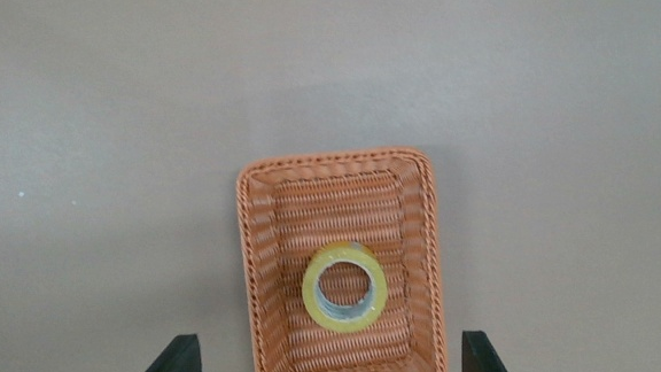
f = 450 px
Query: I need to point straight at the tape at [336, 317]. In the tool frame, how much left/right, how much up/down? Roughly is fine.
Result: 2 cm to the left and 17 cm down.
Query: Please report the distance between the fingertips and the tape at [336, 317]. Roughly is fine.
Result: Around 43 cm.
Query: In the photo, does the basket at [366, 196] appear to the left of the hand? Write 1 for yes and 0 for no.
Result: 0
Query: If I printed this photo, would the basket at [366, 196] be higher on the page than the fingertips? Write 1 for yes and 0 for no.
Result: 1.
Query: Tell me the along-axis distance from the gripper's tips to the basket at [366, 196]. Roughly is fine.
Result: Around 44 cm.
